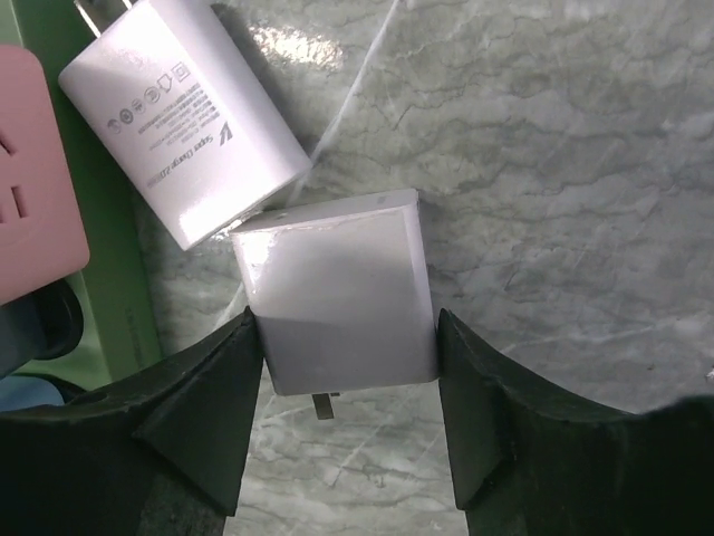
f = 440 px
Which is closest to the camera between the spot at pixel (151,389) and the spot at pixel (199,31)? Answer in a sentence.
Of the spot at pixel (151,389) and the spot at pixel (199,31), the lower depth value goes to the spot at pixel (151,389).

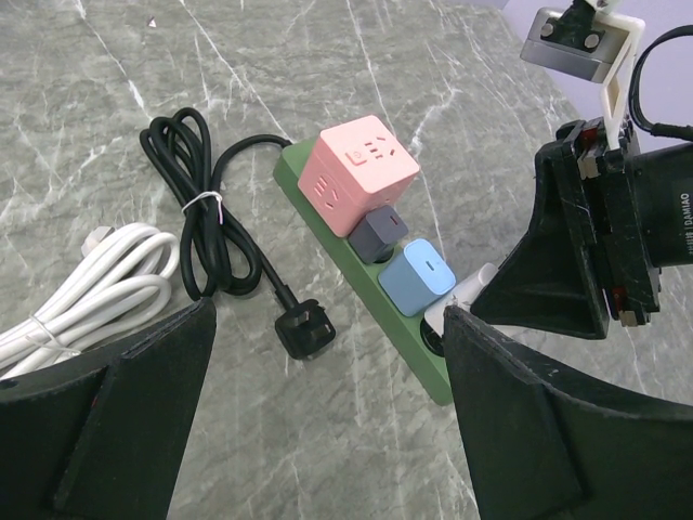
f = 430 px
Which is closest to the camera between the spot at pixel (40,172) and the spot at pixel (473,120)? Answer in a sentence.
Of the spot at pixel (40,172) and the spot at pixel (473,120), the lower depth value goes to the spot at pixel (40,172).

